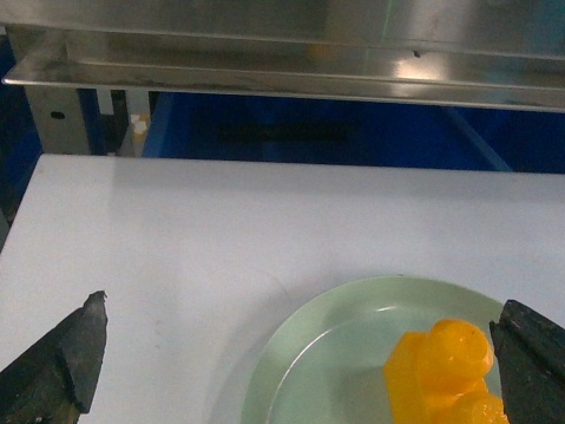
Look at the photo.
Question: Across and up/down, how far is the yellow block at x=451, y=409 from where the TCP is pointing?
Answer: Right by 6.5 cm and down by 8.2 cm

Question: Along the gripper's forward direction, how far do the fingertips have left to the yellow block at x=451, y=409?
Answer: Approx. 4.1 cm

